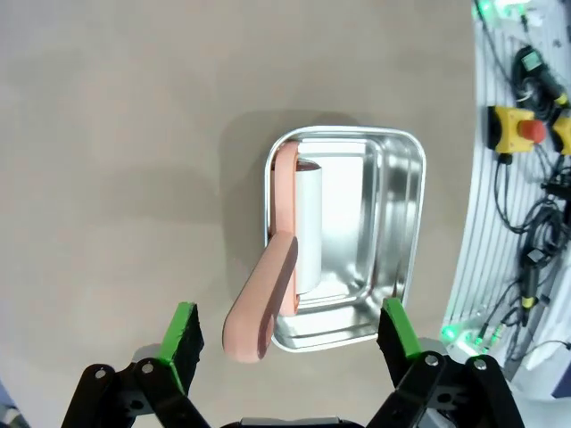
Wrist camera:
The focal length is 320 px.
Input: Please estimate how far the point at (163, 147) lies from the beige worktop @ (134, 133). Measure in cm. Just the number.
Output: 2.7
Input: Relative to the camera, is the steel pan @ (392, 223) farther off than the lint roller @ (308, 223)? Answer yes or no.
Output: yes
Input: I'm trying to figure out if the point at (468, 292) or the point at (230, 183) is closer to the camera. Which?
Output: point at (230, 183)
